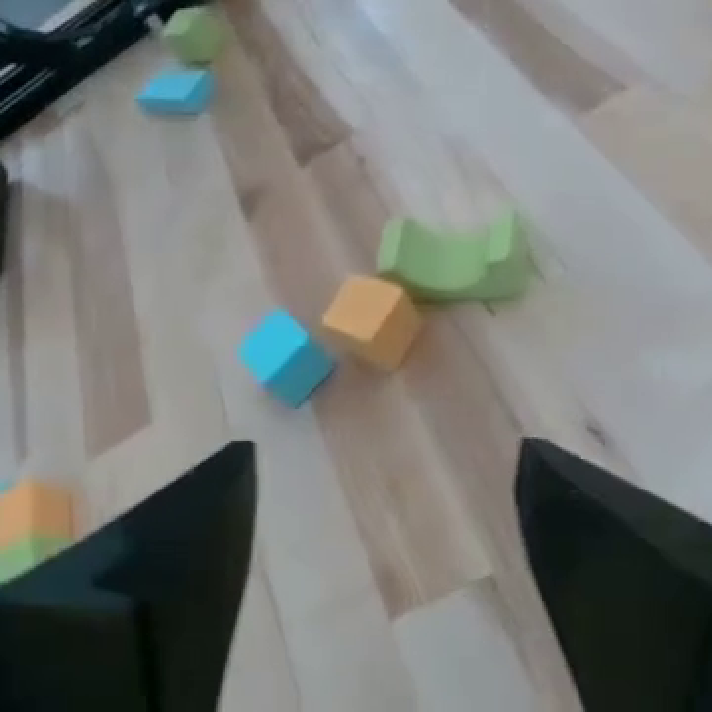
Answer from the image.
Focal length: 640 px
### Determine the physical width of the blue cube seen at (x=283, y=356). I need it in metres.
0.041 m

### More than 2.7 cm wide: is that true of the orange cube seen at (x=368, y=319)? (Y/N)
Y

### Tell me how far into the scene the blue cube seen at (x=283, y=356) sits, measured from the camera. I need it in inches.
11.3 in

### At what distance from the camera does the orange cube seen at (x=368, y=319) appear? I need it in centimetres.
27.5 cm

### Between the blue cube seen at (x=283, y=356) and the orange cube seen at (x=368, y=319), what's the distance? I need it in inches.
1.7 in

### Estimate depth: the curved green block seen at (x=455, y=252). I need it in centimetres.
29.2 cm

